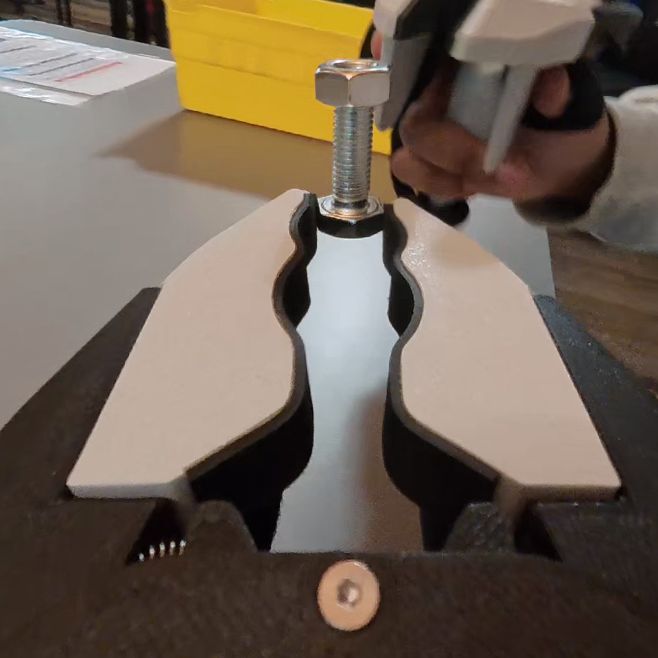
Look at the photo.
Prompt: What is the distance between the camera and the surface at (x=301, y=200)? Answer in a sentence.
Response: In this image, the depth of the surface at (x=301, y=200) is roughly 11.9 cm.

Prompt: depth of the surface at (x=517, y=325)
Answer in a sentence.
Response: In camera coordinates, the surface at (x=517, y=325) has a depth of 8.6 cm.

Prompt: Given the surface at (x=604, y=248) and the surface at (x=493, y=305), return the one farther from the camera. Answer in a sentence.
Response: Of the surface at (x=604, y=248) and the surface at (x=493, y=305), the more remote from the camera is the surface at (x=604, y=248).

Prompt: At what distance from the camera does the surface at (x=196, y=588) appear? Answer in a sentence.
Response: From the lens, the surface at (x=196, y=588) is about 5.7 cm away.

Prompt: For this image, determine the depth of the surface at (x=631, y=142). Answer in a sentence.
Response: The surface at (x=631, y=142) has a depth from the camera of 24.7 cm.

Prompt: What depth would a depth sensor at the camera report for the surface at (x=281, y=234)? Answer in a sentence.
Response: From where the picture was taken, the surface at (x=281, y=234) is about 10.9 cm away.

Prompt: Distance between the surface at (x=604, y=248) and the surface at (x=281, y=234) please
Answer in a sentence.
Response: The vector from the surface at (x=604, y=248) to the surface at (x=281, y=234) has a length of 215.5 cm.

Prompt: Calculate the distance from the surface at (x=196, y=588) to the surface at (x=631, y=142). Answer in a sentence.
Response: The real-world distance between the surface at (x=196, y=588) and the surface at (x=631, y=142) is approximately 28.1 cm.

